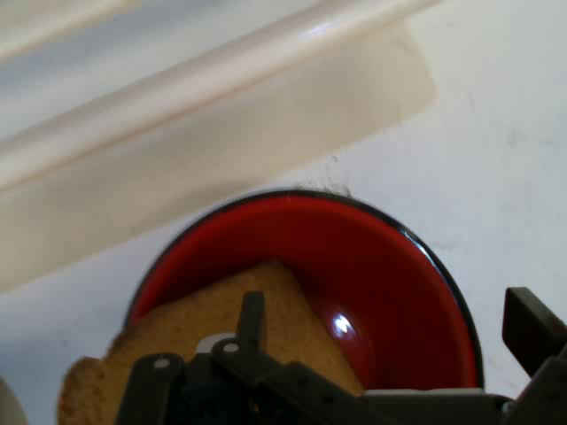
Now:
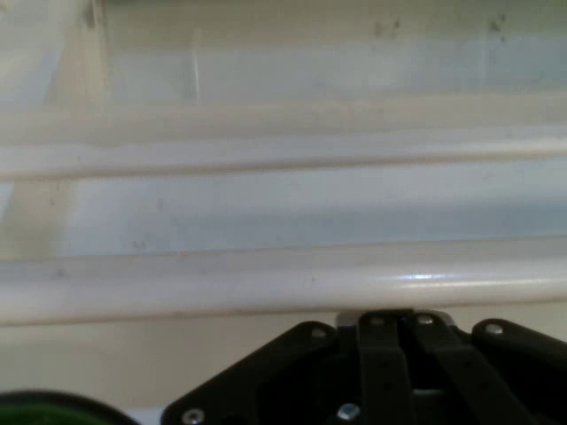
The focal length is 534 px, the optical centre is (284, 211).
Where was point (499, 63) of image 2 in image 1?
out of view
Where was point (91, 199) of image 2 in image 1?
out of view
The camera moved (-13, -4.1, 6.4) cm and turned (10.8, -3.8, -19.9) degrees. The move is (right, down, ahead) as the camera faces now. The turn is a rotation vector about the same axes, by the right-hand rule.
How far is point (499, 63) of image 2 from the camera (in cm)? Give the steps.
Match in image 1: out of view, so can't triangulate
Depth ≈ 35.0 cm
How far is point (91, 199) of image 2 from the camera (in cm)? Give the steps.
Match in image 1: out of view, so can't triangulate
Depth ≈ 32.5 cm
